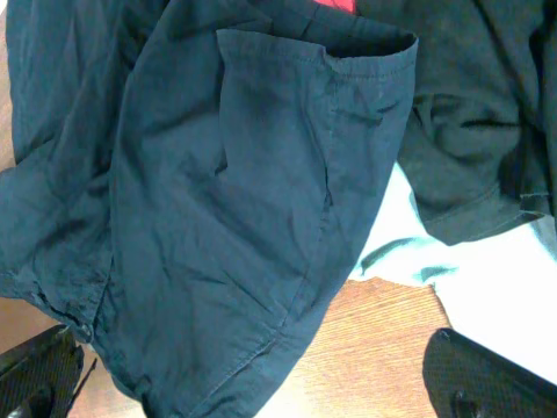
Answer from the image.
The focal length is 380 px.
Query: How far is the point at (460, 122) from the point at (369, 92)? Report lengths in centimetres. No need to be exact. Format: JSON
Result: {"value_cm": 6}
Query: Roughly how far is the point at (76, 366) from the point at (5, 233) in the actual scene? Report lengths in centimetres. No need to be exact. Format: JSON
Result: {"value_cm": 48}
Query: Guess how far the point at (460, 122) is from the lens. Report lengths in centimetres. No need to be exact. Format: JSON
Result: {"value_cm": 25}
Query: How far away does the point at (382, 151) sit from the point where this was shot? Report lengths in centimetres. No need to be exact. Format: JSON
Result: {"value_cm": 27}
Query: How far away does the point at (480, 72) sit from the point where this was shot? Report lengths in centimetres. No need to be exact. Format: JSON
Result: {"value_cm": 23}
